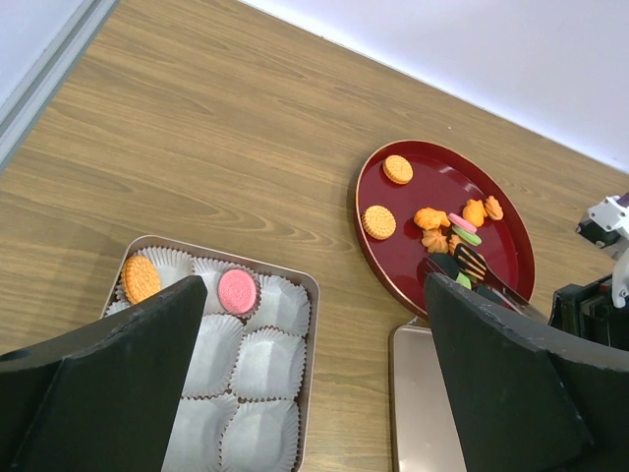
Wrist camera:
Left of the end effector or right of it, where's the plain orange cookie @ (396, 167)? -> right
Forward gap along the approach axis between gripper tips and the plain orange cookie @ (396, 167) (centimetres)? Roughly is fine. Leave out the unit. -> 36
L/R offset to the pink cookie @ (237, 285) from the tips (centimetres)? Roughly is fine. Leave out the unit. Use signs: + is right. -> -8
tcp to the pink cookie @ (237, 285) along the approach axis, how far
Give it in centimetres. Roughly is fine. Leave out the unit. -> 12
